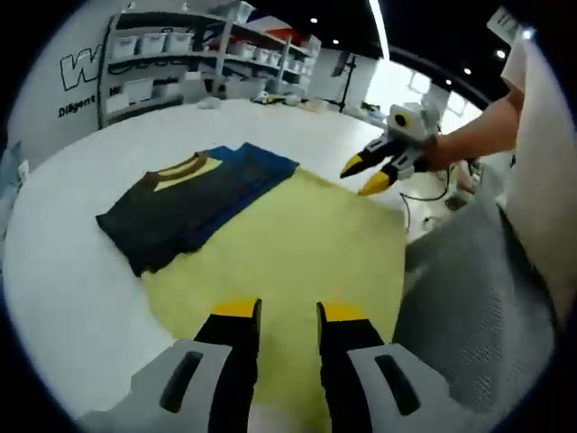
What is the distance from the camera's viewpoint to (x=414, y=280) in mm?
217

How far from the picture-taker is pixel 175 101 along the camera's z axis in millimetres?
1633

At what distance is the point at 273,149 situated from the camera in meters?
0.468

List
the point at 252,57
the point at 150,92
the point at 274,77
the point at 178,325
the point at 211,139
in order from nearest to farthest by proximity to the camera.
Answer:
the point at 178,325
the point at 211,139
the point at 150,92
the point at 252,57
the point at 274,77

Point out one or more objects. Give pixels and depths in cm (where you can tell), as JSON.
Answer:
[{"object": "white table", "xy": [62, 262]}, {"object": "folded garment", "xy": [194, 200], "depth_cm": 25.1}, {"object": "yellow template", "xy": [288, 262], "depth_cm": 21.2}]

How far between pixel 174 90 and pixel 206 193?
2.261m

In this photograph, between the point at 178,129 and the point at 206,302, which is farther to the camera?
the point at 178,129

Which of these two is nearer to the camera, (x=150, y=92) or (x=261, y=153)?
(x=261, y=153)

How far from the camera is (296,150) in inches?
19.40

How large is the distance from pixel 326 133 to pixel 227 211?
0.636 meters

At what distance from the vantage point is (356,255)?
240mm

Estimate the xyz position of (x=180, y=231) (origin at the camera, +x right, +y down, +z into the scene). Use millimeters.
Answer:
(-133, 18, 201)

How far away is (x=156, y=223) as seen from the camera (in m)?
0.202

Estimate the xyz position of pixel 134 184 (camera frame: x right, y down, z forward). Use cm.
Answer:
(-27.6, -5.5, 24.8)

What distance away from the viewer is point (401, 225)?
12.59 inches

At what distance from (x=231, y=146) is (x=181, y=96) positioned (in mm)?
1954

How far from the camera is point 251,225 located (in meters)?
0.243

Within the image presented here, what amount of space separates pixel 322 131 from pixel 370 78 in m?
5.401
